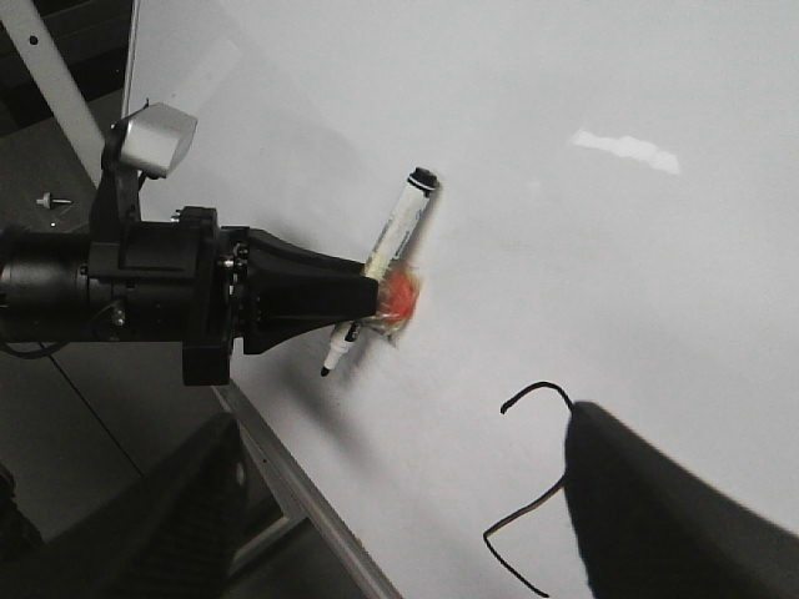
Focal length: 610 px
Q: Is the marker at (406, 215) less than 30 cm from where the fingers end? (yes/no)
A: Yes
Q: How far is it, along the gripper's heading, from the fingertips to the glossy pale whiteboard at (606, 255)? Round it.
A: 14 cm
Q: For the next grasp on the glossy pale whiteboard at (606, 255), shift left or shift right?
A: Right
